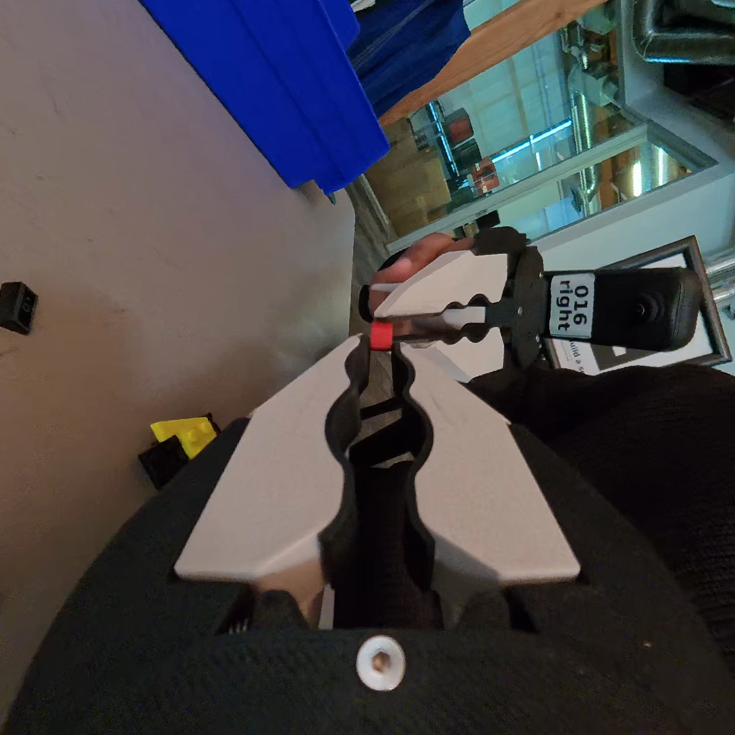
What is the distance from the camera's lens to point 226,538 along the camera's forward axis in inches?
2.73

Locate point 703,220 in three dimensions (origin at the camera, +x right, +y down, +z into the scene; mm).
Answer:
(2263, -976, 2677)

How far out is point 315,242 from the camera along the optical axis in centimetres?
41.3

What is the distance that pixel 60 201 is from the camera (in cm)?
17.4

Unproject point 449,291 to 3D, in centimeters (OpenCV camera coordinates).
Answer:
(3.7, -3.2, 17.9)

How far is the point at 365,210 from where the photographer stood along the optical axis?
3916mm

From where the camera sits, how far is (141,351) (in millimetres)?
182

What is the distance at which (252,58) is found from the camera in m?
0.304

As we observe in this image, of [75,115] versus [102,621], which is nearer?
[102,621]

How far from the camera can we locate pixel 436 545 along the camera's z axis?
0.068m

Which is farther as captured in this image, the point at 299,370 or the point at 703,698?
the point at 299,370

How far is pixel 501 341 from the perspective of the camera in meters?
0.226

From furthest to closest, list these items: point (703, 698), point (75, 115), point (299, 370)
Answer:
point (299, 370) → point (75, 115) → point (703, 698)

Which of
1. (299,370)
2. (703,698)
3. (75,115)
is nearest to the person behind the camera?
(703,698)

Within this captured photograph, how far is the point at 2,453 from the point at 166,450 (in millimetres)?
46

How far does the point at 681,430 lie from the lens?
27.9 cm

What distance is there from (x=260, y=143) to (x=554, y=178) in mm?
3991

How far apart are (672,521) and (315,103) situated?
38.1 centimetres

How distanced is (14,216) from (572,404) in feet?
1.294

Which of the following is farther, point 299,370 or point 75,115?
point 299,370

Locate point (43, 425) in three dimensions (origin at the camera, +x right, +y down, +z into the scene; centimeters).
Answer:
(-10.4, 1.9, 13.8)

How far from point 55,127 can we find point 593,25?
6093 millimetres

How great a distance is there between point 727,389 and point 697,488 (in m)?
0.111
